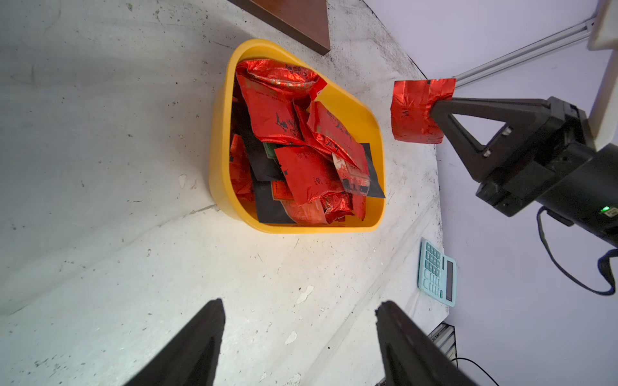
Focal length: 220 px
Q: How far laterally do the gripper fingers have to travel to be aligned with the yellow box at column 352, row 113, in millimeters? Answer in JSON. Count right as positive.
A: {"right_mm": 71}
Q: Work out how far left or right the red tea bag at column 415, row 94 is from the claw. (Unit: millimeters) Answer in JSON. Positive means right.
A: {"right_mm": 117}
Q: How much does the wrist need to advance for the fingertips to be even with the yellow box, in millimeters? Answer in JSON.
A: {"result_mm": 263}
